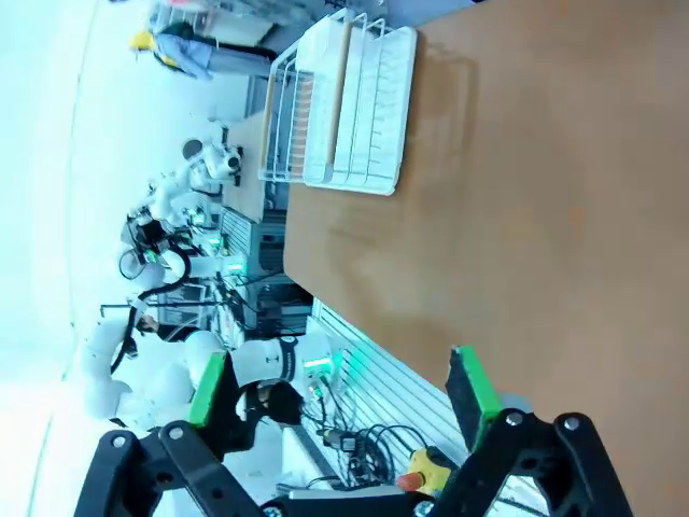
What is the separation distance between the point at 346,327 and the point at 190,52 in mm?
3637

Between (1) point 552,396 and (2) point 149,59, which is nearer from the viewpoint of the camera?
(1) point 552,396

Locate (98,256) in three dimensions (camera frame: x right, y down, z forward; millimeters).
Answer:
(-3097, -110, 4235)

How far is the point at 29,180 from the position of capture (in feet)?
11.602

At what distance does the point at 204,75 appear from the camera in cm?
353.5

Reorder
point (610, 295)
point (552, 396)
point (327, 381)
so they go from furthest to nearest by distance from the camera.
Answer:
point (327, 381) → point (552, 396) → point (610, 295)

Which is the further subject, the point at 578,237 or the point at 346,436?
the point at 346,436

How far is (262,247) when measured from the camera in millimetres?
2040

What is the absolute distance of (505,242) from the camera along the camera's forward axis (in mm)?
458

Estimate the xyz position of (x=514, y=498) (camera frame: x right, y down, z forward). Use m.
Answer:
(0.249, 0.342, 0.467)

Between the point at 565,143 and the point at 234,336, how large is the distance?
2.140 meters

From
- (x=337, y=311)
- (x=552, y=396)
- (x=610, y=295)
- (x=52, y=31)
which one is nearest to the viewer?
(x=610, y=295)

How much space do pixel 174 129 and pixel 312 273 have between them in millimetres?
4353

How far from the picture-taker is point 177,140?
14.637ft

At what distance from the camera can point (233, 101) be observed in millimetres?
4747

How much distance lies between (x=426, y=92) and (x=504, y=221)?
10.69 inches

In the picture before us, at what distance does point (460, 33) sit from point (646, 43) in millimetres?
310

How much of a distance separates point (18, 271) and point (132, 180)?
6.363 ft

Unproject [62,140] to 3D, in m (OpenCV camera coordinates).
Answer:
(-3.401, -1.507, 3.665)

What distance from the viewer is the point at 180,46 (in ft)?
10.683

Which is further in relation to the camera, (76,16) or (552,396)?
(76,16)

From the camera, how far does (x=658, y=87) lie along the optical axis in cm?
26.3

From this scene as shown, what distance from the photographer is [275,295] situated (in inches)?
84.82
